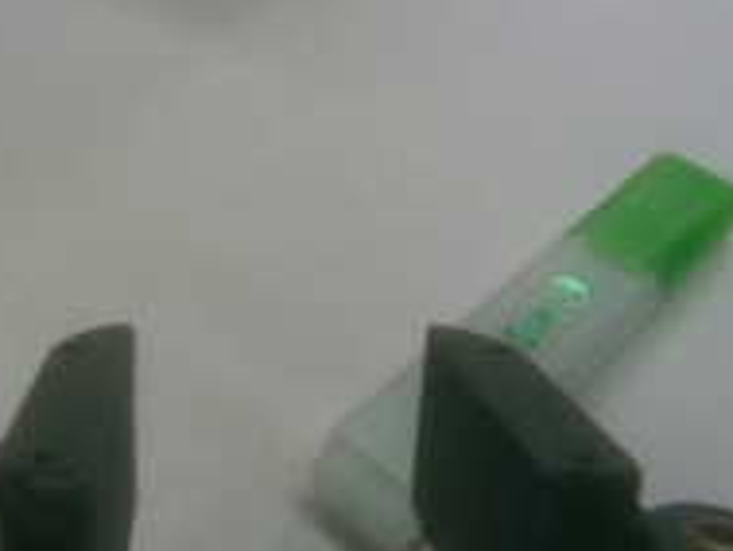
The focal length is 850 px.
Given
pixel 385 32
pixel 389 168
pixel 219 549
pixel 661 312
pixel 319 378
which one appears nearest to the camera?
pixel 219 549

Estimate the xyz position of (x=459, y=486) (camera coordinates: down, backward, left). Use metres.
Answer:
(0.022, -0.088, -0.009)

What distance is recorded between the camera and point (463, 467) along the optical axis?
0.088 m

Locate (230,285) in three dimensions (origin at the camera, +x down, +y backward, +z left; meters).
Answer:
(0.002, -0.189, 0.031)

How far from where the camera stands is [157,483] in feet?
0.505

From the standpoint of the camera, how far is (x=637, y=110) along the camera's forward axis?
0.250m

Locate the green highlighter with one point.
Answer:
[525,343]

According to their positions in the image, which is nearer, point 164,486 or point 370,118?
point 164,486

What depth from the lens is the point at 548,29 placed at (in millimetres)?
272

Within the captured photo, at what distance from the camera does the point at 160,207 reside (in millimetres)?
202

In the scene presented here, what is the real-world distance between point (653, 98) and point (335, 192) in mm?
98

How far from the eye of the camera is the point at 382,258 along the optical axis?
20.1 centimetres

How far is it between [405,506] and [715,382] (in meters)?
0.077

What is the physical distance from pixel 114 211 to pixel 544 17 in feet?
0.493

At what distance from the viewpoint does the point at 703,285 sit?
209mm

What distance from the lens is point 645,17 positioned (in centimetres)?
28.2

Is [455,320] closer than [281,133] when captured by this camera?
Yes

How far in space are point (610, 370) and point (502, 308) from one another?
27 millimetres
